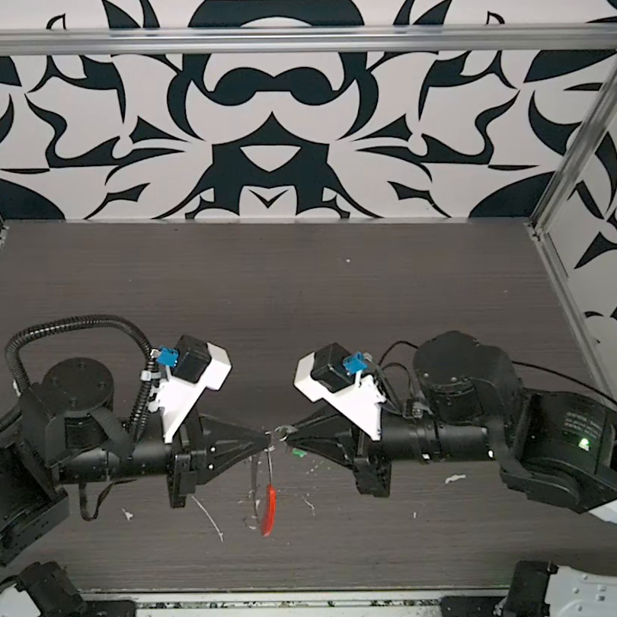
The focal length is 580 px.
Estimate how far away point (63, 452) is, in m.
0.473
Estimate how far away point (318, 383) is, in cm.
50.0
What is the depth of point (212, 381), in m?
0.508
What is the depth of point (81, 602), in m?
0.667
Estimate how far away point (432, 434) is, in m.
0.497
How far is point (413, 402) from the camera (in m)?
0.518
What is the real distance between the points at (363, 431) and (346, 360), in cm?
7.2
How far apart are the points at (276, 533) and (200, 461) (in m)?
0.401
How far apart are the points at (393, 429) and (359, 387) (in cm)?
5.9
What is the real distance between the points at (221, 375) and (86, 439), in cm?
12.4
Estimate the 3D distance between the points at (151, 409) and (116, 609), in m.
0.413
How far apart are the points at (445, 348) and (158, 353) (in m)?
0.239
